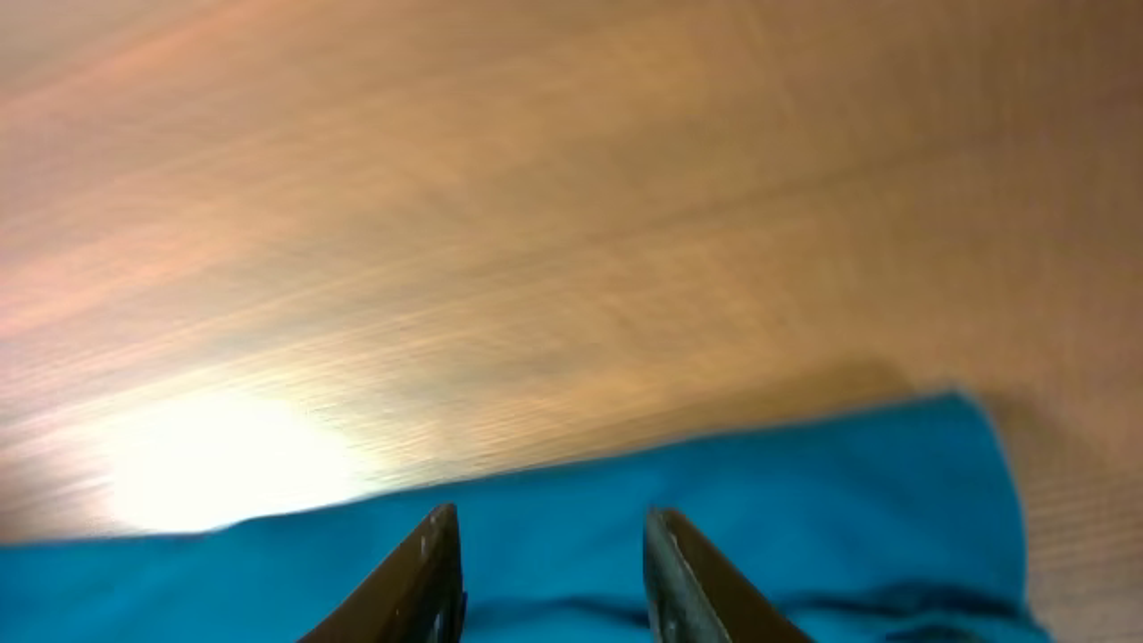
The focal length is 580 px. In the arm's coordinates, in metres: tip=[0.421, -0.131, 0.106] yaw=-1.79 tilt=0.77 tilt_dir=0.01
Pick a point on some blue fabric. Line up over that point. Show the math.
Blue fabric: at (854, 506)
Going straight down, the gripper lands at: (637, 519)
Error right in the image ≈ 0.070 m
Error up in the image ≈ 0.004 m
Image right, in the arm's axes = (cos(yaw), sin(yaw)) = (cos(-1.79), sin(-1.79)) = (-0.217, -0.976)
Image up, in the arm's axes = (-sin(yaw), cos(yaw)) = (0.976, -0.217)
Move = error right × image right + error up × image up = 0.070 × (-0.217, -0.976) + 0.004 × (0.976, -0.217) = (-0.011, -0.069) m
New position = tip + move = (0.421, -0.131) + (-0.011, -0.069) = (0.410, -0.200) m
Length of the move = √((-0.011)² + (-0.069)²) = 0.070 m
Lined up to begin with (within 0.02 m)? 0.070 ≥ 0.02, so no
